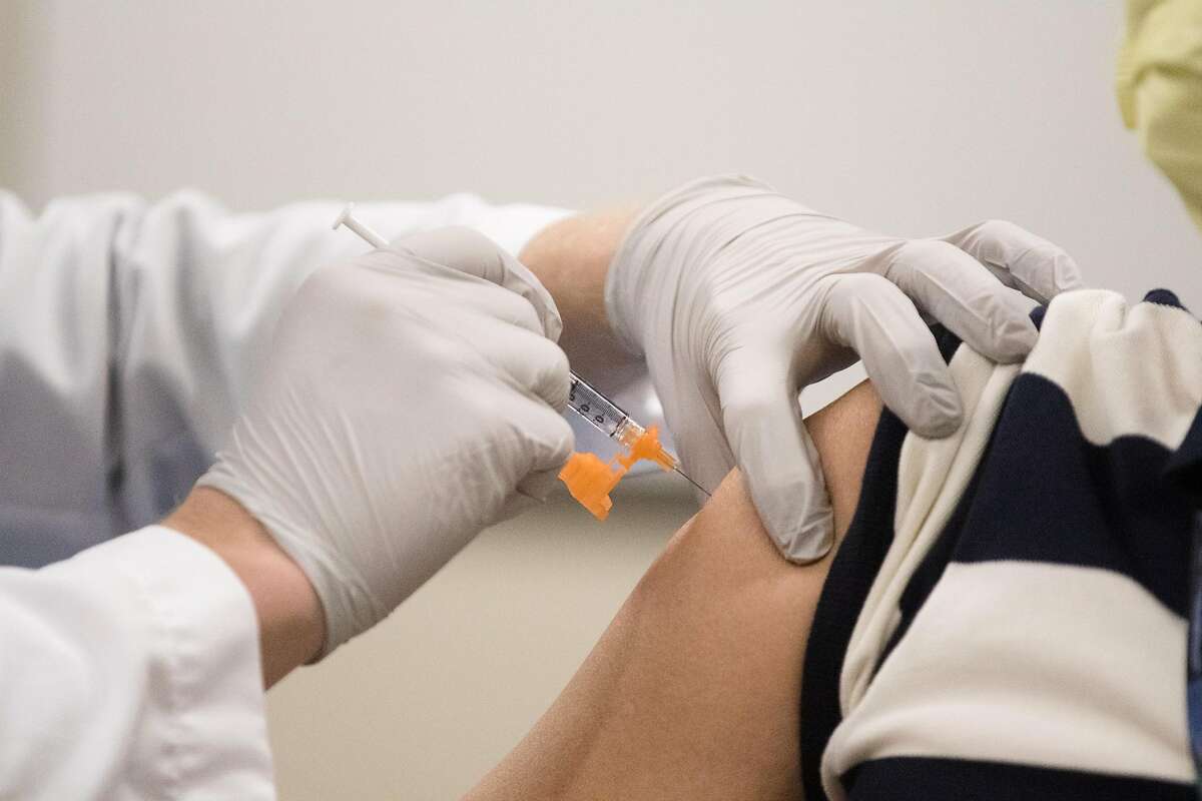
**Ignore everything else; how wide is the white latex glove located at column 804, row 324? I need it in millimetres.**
109 mm.

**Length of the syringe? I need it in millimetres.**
144 mm.

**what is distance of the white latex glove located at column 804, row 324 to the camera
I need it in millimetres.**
470 mm.

